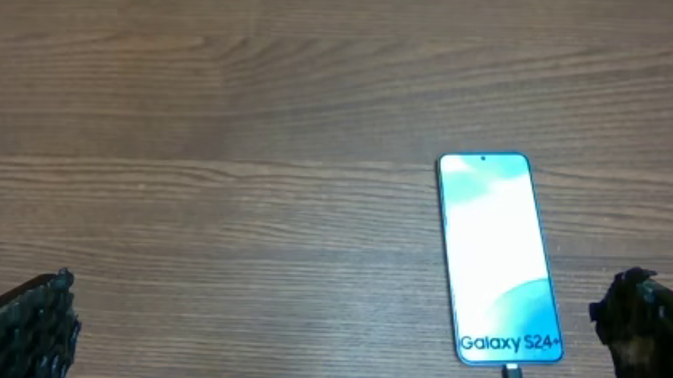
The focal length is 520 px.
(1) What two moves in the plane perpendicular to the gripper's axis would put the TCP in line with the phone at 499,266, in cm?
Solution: 13.2 cm to the right and 19.7 cm down
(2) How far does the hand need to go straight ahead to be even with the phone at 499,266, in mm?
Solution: about 231 mm
